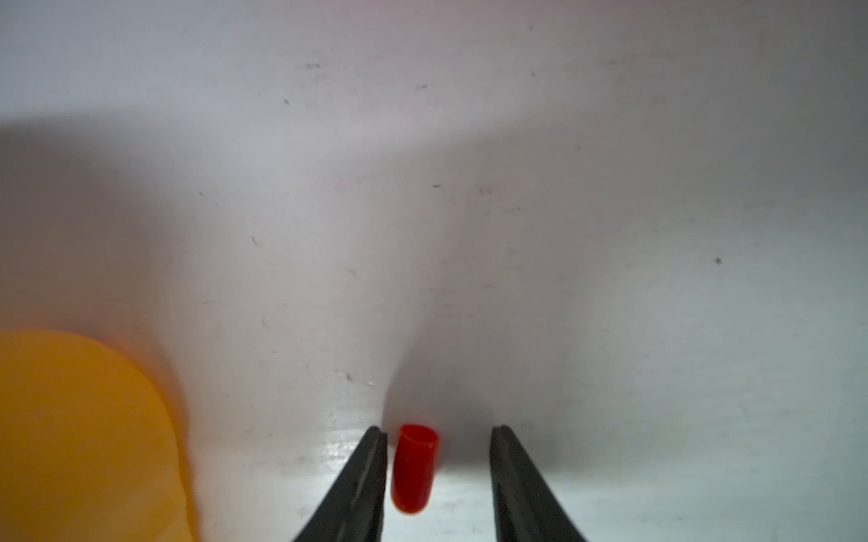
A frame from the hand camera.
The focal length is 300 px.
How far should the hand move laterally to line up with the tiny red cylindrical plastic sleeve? left by 0.7 cm
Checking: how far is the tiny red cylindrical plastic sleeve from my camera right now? roughly 9.4 cm
